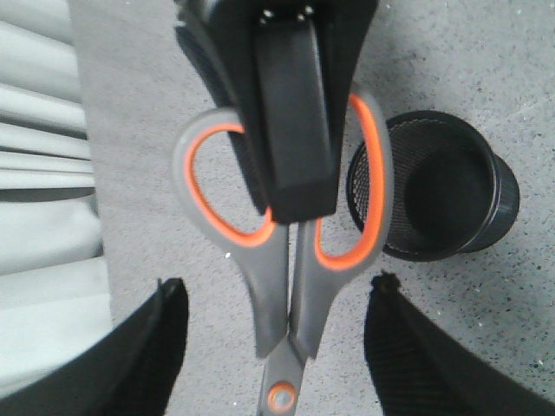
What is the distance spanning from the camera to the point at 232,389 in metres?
0.440

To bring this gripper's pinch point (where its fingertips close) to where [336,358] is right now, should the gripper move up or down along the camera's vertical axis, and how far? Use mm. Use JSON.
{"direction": "down", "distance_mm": 114}

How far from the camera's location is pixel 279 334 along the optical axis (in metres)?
0.132

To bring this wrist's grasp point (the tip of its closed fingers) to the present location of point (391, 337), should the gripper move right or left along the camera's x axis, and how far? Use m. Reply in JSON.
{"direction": "right", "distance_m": 0.026}

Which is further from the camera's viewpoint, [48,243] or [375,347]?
[48,243]

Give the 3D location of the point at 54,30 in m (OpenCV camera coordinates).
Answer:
(-0.365, -0.261, 0.704)

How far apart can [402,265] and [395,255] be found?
0.287 feet

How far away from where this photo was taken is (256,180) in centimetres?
11.8

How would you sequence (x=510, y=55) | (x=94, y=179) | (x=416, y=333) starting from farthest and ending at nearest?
(x=94, y=179) → (x=510, y=55) → (x=416, y=333)

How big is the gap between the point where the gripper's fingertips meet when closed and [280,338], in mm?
21

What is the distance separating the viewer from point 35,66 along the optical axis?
65.2cm

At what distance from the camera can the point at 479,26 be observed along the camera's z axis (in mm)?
338

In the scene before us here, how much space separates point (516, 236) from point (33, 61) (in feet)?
2.235

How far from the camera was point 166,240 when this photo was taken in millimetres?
527

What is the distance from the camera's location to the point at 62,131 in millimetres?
650

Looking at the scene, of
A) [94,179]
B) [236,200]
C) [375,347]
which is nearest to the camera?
[375,347]

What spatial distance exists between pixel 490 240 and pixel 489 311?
5.3 centimetres

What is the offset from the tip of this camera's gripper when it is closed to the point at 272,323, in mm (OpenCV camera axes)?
(-1, 7, 14)

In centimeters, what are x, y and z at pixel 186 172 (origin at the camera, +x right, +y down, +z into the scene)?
(-2.4, -0.5, 11.1)

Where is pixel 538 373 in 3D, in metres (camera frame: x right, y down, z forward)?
(0.174, 0.122, 0.289)

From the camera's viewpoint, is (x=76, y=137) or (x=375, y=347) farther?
(x=76, y=137)

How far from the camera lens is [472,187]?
12.64 inches

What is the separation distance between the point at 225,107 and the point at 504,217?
0.812 feet

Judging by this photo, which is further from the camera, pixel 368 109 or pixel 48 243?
pixel 48 243

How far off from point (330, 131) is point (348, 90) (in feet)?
0.036

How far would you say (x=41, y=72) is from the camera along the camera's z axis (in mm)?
657
